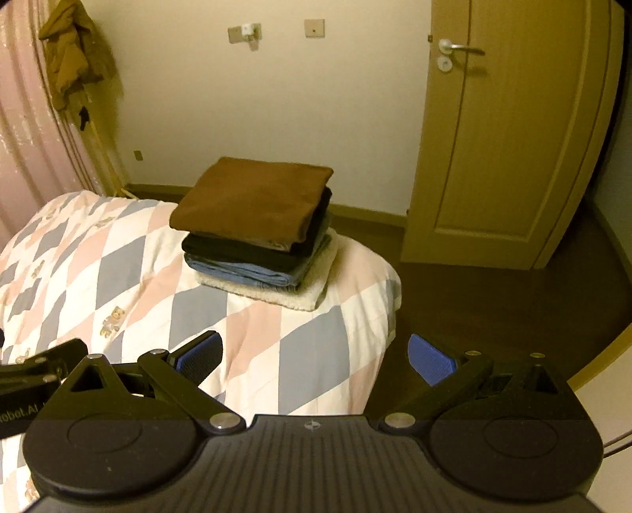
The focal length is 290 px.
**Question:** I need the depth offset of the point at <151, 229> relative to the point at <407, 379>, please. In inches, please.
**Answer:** -13.3

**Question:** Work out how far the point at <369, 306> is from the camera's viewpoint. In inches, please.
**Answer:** 22.2

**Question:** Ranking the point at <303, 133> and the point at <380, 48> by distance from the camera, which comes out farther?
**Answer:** point at <303, 133>

